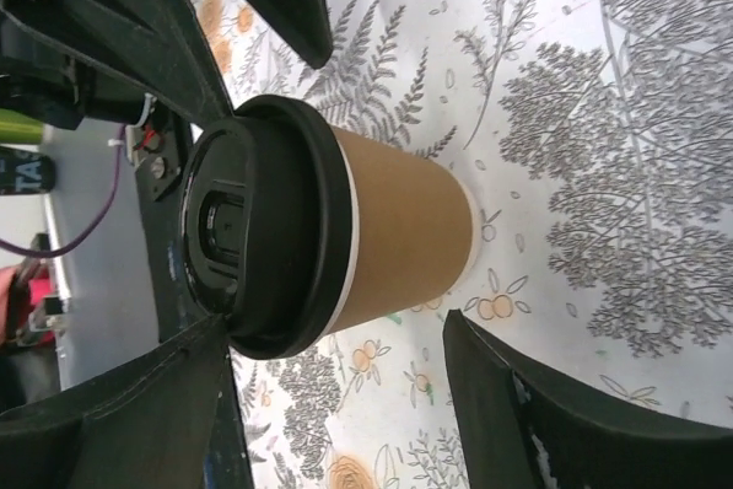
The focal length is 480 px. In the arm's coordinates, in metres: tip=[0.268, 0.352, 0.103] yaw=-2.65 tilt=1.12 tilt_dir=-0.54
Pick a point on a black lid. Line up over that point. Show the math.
Black lid: at (268, 232)
Going straight down, the gripper lands at: (336, 325)
Offset right in the image ≈ 0.001 m
Offset up in the image ≈ 0.027 m
Image right, in the arm's axes = (cos(yaw), sin(yaw)) = (cos(-2.65), sin(-2.65)) = (-0.882, -0.472)
Image up, in the arm's axes = (-sin(yaw), cos(yaw)) = (0.472, -0.882)
Move = offset right * image right + offset up * image up = 0.001 * (-0.882, -0.472) + 0.027 * (0.472, -0.882) = (0.012, -0.024) m
Target = tip + move = (0.268, 0.352) + (0.012, -0.024) = (0.280, 0.328) m
Length of the move = sqrt(0.012^2 + (-0.024)^2) = 0.027 m
Lined up before moving (within 0.02 m)? 0.027 >= 0.02, so no
